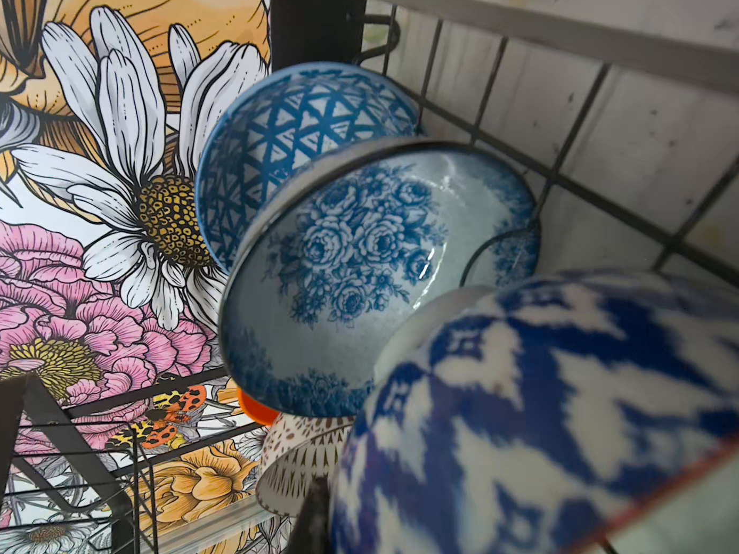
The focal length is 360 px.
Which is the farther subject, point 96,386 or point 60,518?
point 60,518

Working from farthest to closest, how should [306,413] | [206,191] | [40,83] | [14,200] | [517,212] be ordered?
1. [14,200]
2. [40,83]
3. [206,191]
4. [306,413]
5. [517,212]

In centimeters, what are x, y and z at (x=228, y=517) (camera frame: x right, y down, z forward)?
(-29.4, 46.9, 70.7)

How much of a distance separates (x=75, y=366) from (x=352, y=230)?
16.58 inches

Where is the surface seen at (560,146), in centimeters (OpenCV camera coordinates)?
(6.7, -4.3, 13.3)

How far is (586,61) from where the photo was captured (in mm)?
123

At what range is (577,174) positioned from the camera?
0.426ft

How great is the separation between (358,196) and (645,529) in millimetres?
155

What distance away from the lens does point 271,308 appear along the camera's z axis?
0.473 feet

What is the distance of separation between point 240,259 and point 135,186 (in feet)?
0.963

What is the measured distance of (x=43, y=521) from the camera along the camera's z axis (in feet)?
1.611

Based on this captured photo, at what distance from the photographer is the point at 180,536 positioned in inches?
26.21

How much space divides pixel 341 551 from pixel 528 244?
113 millimetres

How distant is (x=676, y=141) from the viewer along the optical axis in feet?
0.347

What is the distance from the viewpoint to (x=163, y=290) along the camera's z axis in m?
0.390

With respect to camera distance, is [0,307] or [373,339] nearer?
[373,339]

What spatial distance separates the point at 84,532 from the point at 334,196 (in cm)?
74.8

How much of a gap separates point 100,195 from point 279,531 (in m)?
0.704

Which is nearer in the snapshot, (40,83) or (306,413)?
(306,413)

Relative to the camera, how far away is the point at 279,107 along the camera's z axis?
0.172 metres

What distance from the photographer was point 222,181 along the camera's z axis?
0.574 ft

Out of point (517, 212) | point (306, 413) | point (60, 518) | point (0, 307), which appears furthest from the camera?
point (60, 518)

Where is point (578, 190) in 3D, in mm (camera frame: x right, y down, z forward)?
(71, -27, 130)
